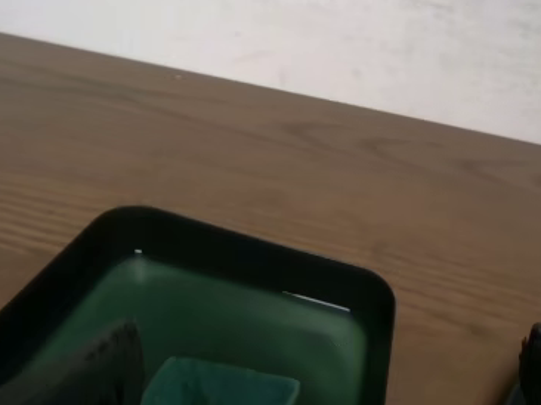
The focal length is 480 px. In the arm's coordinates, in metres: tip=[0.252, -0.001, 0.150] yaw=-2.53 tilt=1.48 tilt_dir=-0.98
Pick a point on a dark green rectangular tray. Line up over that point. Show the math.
Dark green rectangular tray: pixel (359, 299)
Spot straight below the gripper: below the picture
Gap right in the picture ~ 0.047 m
Gap up in the picture ~ 0.152 m
Picture right, in the arm's axes = (cos(yaw), sin(yaw)) = (cos(-2.53), sin(-2.53)) = (-0.819, -0.574)
Picture up, in the arm's axes = (-sin(yaw), cos(yaw)) = (0.574, -0.819)
Move = gap right * picture right + gap up * picture up = 0.047 * (-0.819, -0.574) + 0.152 * (0.574, -0.819) = (0.049, -0.151) m
Target = tip + move = (0.252, -0.001) + (0.049, -0.151) = (0.301, -0.152) m
Length of the move = sqrt(0.049**2 + (-0.151)**2) = 0.159 m
Already lined up (within 0.02 m)? 0.159 >= 0.02, so no
